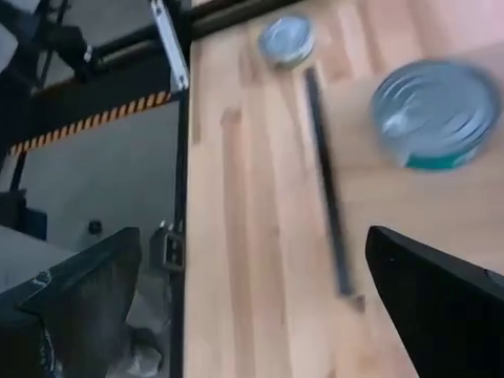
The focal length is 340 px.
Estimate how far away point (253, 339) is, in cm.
41.9
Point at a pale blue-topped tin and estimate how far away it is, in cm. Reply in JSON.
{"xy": [436, 110], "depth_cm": 25.6}
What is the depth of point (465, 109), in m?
0.247
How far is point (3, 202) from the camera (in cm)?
122.8
